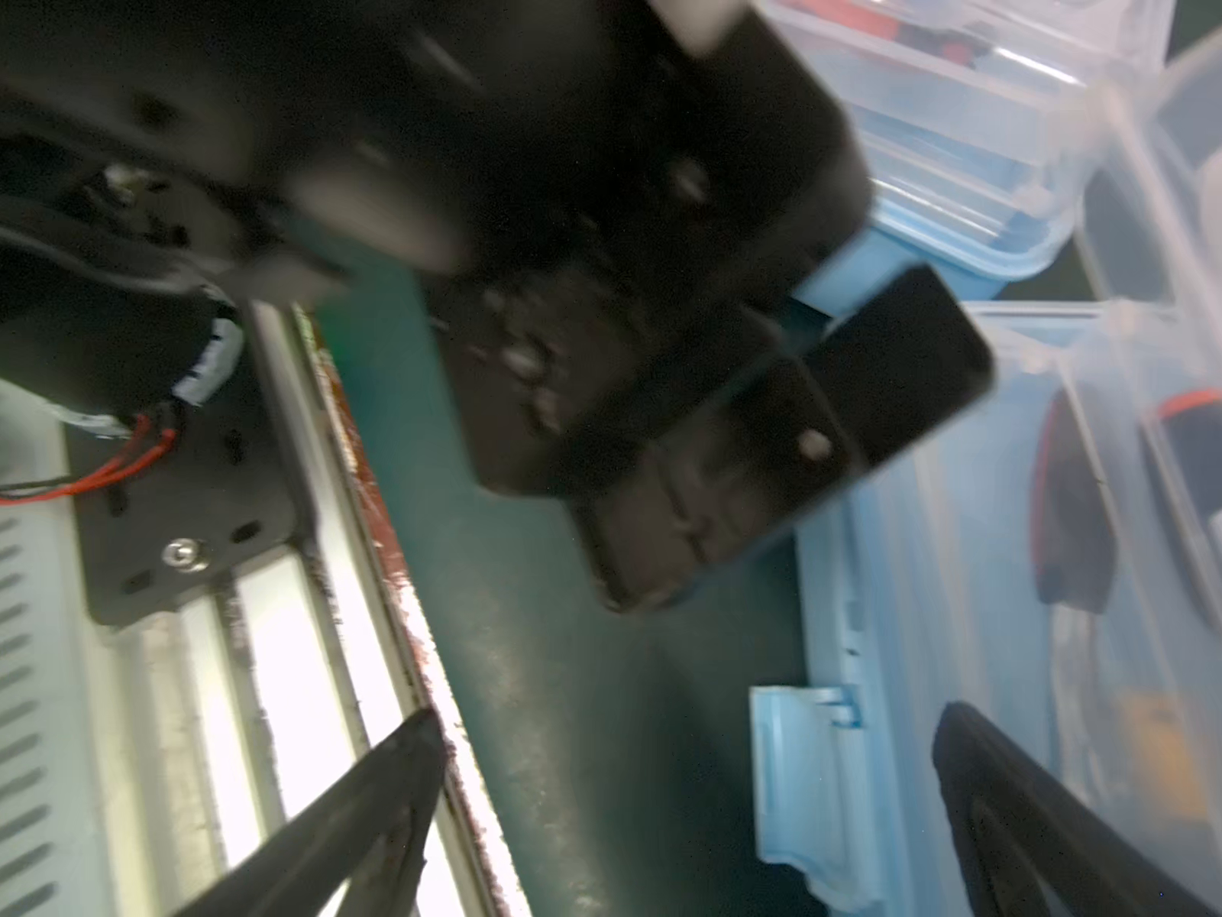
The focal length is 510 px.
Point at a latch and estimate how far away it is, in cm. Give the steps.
Pixel: (800, 785)
Edges: (754, 803), (872, 795)
Apparent size = √((872 − 754)² + (803 − 795)²) = 118 px
Actual size ≈ 4.1 cm
Distance = focal length × actual size / apparent size = 510 × 4.1 / 118 = 17.7 cm
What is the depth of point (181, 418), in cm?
20.5
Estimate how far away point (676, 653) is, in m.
0.201
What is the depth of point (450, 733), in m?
0.184
